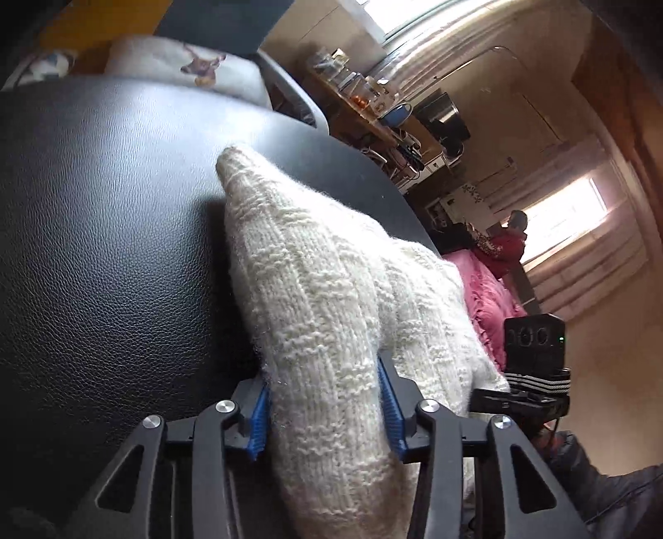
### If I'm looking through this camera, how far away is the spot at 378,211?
16 inches.

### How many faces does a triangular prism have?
A triangular prism has five faces.

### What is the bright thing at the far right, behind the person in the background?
A window

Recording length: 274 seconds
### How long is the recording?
The recording is 274 seconds long.

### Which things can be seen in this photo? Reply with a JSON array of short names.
["white knitted item", "gripper", "black leather-look surface", "pillow", "pink cloth", "person", "windows", "curtains", "cluttered desk", "black box-shaped device"]

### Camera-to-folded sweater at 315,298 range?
4 inches.

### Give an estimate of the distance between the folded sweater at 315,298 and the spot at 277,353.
1 inch.

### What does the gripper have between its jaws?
White knitted fabric

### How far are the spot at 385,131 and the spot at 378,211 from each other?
45 inches.

